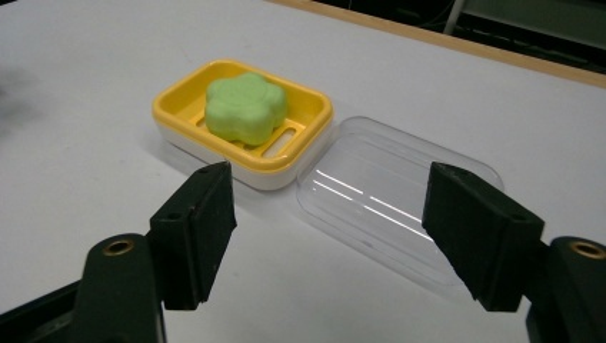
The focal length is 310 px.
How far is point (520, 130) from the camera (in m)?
0.280
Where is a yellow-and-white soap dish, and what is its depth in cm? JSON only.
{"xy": [267, 166], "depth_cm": 20.6}
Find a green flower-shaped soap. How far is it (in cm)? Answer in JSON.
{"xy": [246, 107], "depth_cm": 22.6}
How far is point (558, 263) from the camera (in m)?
0.061
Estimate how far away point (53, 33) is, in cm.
38.9
